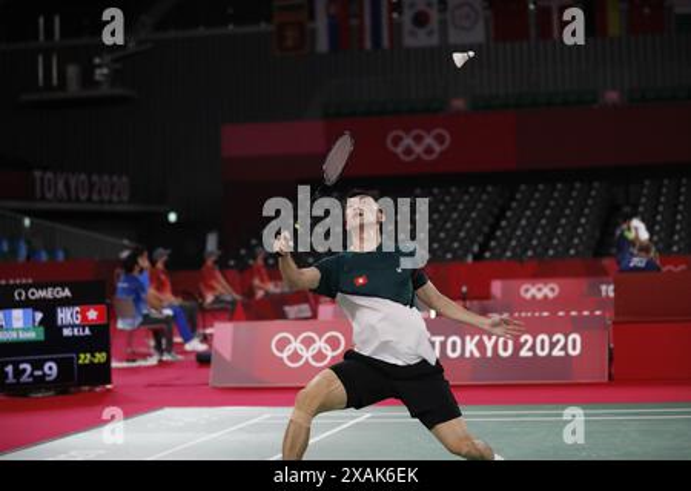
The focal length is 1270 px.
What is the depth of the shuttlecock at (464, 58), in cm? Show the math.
Edges: (451, 56), (474, 56)
Physical size: about 17.0 cm
Apparent size = 474 - 451 = 23 px
Distance from the camera = focal length * physical size / apparent size = 1270 * 17.0 / 23 = 938.7 cm
